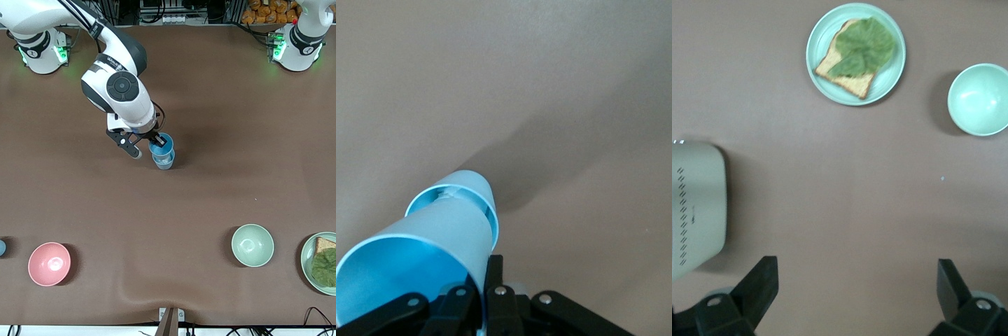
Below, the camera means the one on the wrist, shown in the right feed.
1. Estimate the distance from the fingertips to the toaster at (685, 202). Tell me briefly.
17.1 in from the fingertips.
